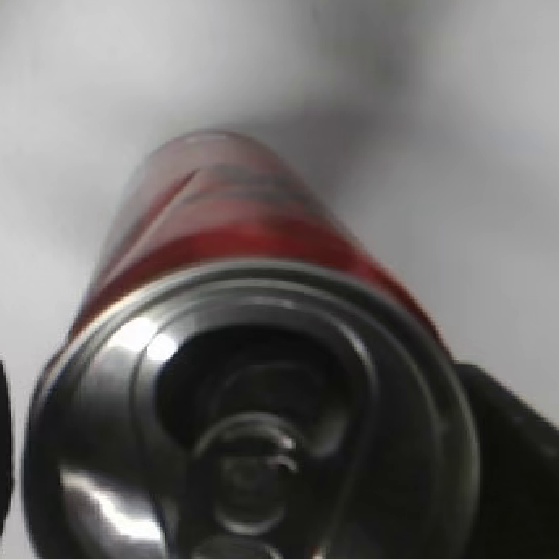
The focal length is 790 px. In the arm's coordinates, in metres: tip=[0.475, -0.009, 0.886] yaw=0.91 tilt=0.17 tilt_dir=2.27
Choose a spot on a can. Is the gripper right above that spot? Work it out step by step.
Can: pixel (247, 430)
Where the gripper would land: (215, 418)
Offset right in the image ≈ 0.002 m
Offset up in the image ≈ 0.014 m
Image right, in the arm's axes = (cos(yaw), sin(yaw)) = (cos(0.91), sin(0.91)) = (0.614, 0.790)
Image up, in the arm's axes = (-sin(yaw), cos(yaw)) = (-0.790, 0.614)
Move = offset right × image right + offset up × image up = 0.002 × (0.614, 0.790) + 0.014 × (-0.790, 0.614) = (-0.010, 0.010) m
New position = tip + move = (0.475, -0.009) + (-0.010, 0.010) = (0.465, 0.001) m
Length of the move = √((-0.010)² + 0.010²) = 0.014 m
Lined up (within 0.02 m)? 0.014 < 0.02, so yes
